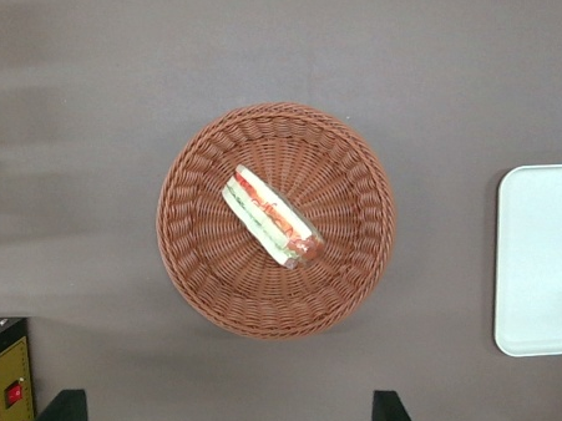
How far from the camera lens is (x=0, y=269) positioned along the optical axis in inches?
24.15

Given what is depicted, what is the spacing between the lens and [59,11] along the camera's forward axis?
1.928 ft

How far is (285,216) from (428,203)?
0.202 meters

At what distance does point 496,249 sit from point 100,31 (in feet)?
1.867

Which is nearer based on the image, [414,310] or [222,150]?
[222,150]

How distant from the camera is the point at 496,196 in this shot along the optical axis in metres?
0.630

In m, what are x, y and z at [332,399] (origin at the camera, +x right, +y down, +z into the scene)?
(0.070, 0.258, 0.645)

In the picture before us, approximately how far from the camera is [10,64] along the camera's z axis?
58.9cm

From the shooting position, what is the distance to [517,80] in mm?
616

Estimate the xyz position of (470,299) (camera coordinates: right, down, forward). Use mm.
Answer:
(252, 119, 642)

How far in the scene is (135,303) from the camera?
62.5 cm

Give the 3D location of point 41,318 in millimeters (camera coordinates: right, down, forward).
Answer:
(-316, 143, 621)

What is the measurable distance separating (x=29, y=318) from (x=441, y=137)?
23.00 inches

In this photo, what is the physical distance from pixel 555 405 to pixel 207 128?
59.9 centimetres

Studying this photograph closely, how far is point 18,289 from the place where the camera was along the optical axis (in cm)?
61.7

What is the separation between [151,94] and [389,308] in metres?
0.411

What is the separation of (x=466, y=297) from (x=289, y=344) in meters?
0.244

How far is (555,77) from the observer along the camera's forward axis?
2.026 ft

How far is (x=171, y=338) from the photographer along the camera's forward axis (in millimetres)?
631
